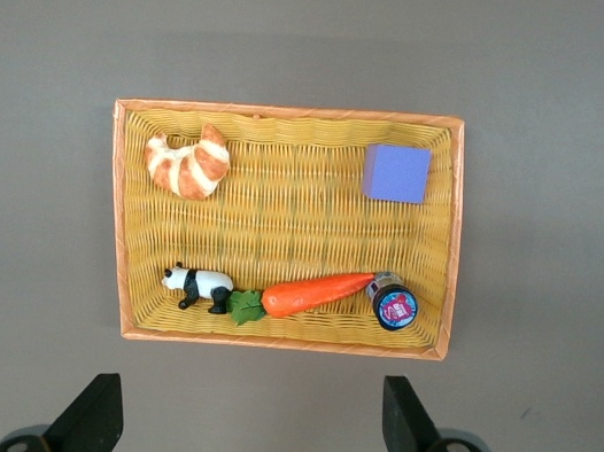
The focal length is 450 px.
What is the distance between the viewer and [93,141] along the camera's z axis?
56.0cm

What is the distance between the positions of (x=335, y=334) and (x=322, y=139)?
9.45 inches

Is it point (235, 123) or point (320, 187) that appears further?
point (320, 187)

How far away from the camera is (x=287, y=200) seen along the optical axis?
1.869 feet

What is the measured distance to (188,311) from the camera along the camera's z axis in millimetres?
564

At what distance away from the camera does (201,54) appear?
0.548m

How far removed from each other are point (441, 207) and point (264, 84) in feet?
0.859

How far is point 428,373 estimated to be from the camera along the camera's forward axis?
0.602 m

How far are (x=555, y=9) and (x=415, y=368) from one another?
0.478 metres

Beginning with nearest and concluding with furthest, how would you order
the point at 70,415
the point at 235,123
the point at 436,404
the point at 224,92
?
the point at 70,415, the point at 235,123, the point at 224,92, the point at 436,404

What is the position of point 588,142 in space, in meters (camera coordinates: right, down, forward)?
(0.354, -0.103, 0.567)

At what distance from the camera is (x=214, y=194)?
56.7cm

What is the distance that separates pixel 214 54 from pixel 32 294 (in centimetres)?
40.1

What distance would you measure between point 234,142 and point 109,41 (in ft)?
0.655

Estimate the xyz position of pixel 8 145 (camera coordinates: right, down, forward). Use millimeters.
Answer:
(-382, -106, 558)

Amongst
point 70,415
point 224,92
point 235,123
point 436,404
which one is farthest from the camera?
point 436,404

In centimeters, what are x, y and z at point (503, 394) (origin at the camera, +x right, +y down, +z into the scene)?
(27.2, 22.7, 60.6)

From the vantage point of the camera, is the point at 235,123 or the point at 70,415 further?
the point at 235,123

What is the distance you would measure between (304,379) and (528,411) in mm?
307

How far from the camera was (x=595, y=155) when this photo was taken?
1.866ft

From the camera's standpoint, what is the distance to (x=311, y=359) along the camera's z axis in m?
0.598

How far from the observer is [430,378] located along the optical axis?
0.603 m
